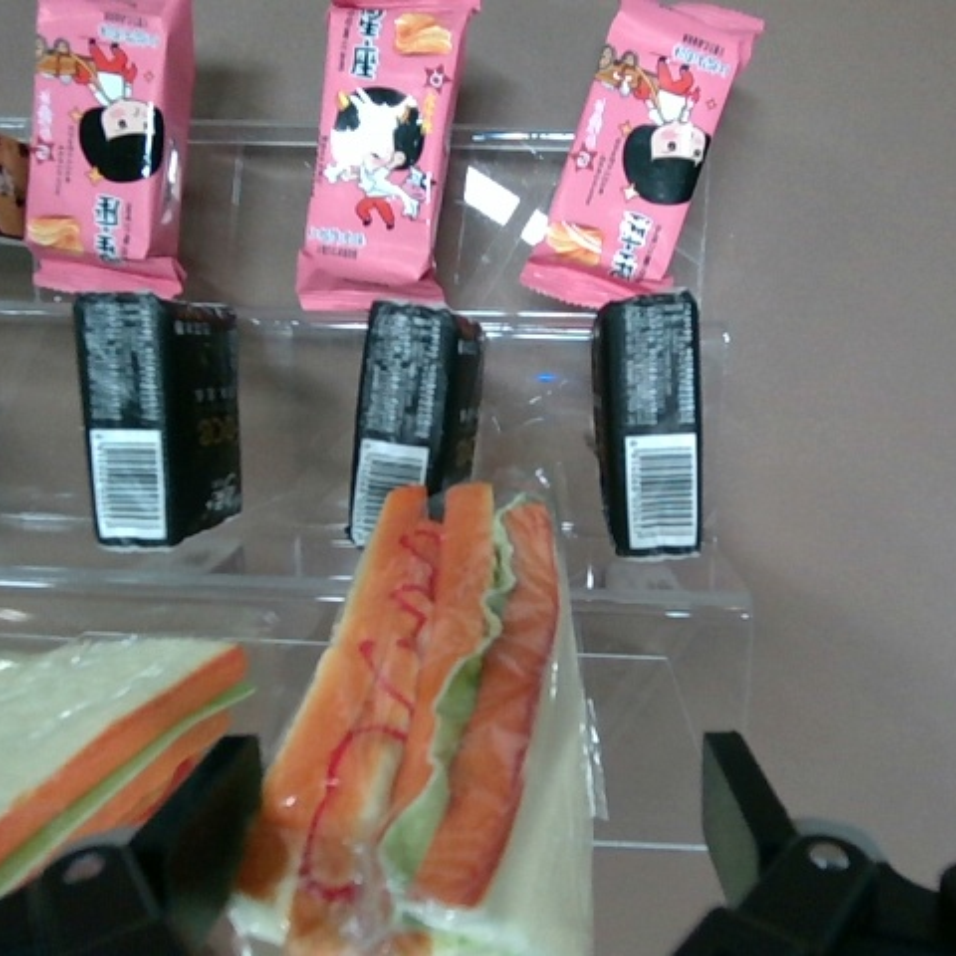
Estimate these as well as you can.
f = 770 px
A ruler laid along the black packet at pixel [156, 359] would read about 7 centimeters.
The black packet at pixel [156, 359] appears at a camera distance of 22 centimeters.
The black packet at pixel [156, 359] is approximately 5 centimeters in width.
